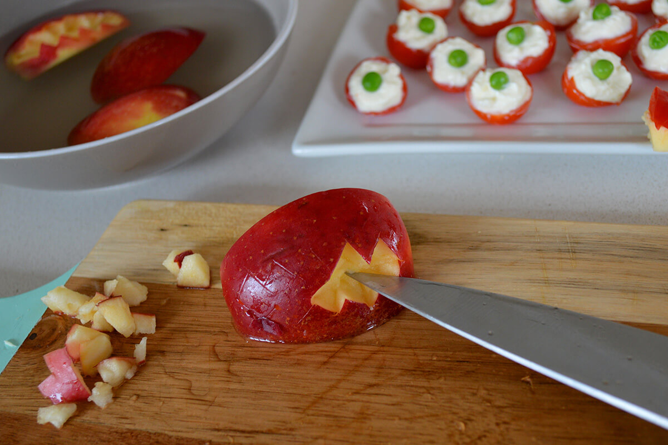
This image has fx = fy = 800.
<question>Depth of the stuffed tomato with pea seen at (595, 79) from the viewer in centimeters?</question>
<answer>35.4 centimeters.</answer>
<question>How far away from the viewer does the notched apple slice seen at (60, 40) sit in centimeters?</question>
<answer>39.8 centimeters.</answer>
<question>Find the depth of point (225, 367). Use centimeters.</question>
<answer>29.7 centimeters.</answer>
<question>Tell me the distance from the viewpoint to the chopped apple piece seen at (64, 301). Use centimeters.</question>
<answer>31.8 centimeters.</answer>
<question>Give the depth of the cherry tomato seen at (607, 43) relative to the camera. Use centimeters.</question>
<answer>37.5 centimeters.</answer>
